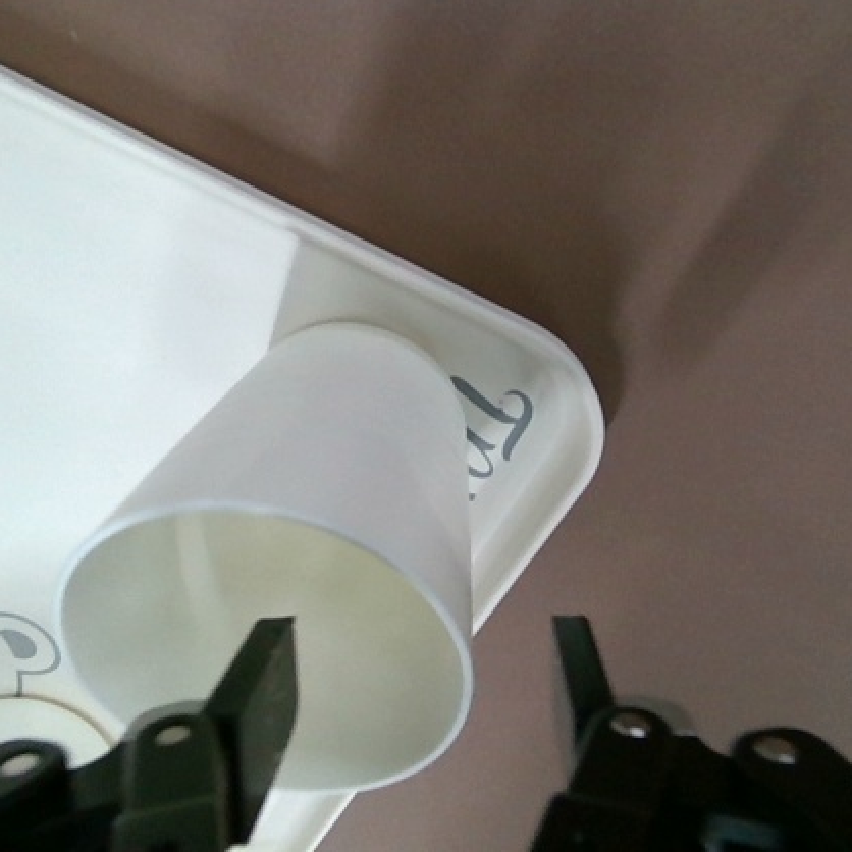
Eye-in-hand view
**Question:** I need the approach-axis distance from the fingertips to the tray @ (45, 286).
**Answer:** 4.7 centimetres

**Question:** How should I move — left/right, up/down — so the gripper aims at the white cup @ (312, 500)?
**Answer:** left by 1.5 centimetres and up by 4.3 centimetres

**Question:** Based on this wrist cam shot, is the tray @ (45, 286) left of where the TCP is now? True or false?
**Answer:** true

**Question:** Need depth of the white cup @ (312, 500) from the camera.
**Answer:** 12.3 centimetres

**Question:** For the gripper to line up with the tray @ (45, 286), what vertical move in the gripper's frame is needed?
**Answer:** up by 7.5 centimetres

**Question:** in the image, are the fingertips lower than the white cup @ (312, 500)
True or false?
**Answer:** true

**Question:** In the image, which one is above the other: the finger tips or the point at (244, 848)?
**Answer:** the finger tips

